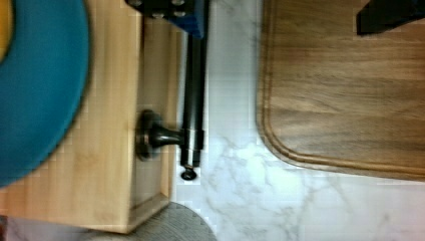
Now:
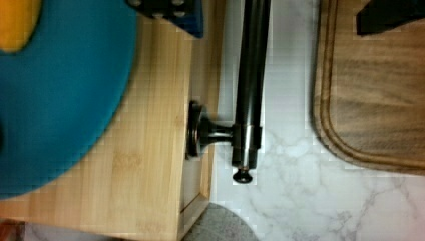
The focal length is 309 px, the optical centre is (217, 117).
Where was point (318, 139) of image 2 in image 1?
[262, 142]
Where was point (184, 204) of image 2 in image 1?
[140, 200]
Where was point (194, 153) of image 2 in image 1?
[146, 154]
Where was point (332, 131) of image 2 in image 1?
[272, 135]
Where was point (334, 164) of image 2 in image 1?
[277, 164]
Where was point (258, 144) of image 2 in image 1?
[200, 145]
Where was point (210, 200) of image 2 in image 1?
[171, 199]
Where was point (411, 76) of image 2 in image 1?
[337, 87]
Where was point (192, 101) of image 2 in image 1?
[146, 110]
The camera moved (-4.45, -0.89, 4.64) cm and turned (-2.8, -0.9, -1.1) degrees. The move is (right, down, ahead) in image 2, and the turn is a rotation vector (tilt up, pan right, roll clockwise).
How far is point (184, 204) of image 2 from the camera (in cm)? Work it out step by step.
Match in image 1: (140, 200)
Lens distortion: small
Corrected for the turn = (140, 200) rotated by (2.8, 0.9, 1.1) degrees = (145, 182)
Shift in x = 145 - 184 = -39 px
Pixels from centre = 145 - 217 = -72 px
Depth = (focal length * move right - pixels from centre * move ahead) / shift = (309 * (-4.45) - (-72) * 4.64) / (-39) = (-1375.05 - (-334.08)) / (-39) = -1040.97 / (-39) = 26.7 cm
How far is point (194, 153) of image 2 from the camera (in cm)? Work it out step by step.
Match in image 1: (146, 154)
Lens distortion: small
Corrected for the turn = (146, 154) rotated by (2.8, 0.9, 1.1) degrees = (151, 137)
Shift in x = 151 - 194 = -43 px
Pixels from centre = 151 - 217 = -66 px
Depth = (focal length * move right - pixels from centre * move ahead) / shift = (309 * (-4.45) - (-66) * 4.64) / (-43) = (-1375.05 - (-306.24)) / (-43) = -1068.81 / (-43) = 24.9 cm
